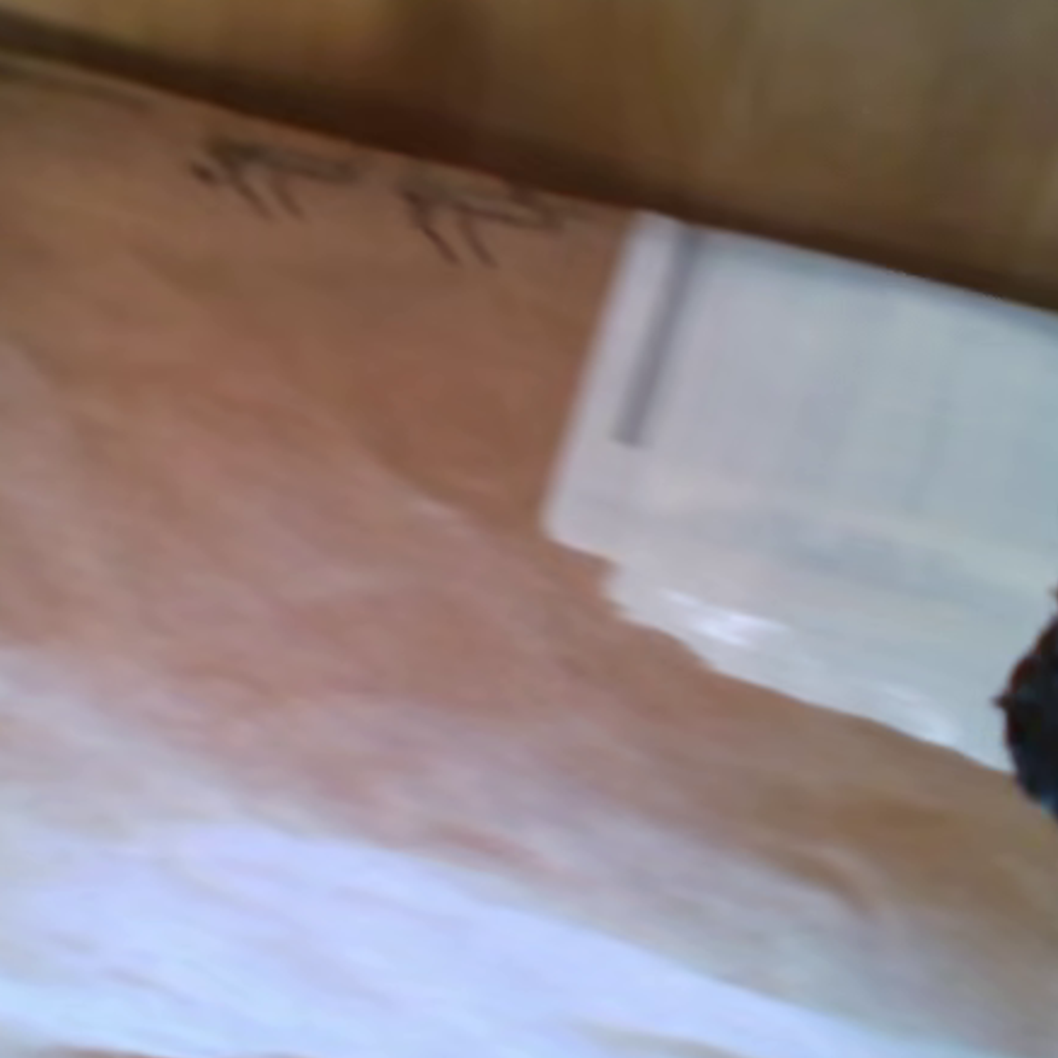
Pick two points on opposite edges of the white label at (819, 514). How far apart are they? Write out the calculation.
Real size ≈ 4.3 cm
Opposite edges: (764, 682), (899, 277)
Size in pixels = sqrt((899 - 764)^2 + (682 - 277)^2) = 427 px
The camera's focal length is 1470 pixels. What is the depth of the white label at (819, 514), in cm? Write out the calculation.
Distance = focal length * real size / size in pixels = 1470 * 4.3 / 427 = 14.8 cm
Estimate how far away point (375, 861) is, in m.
0.18
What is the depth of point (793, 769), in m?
0.16
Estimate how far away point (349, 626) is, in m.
0.17
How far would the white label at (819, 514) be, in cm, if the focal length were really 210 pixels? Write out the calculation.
Distance = focal length * real size / size in pixels = 210 * 4.3 / 427 = 2.1 cm
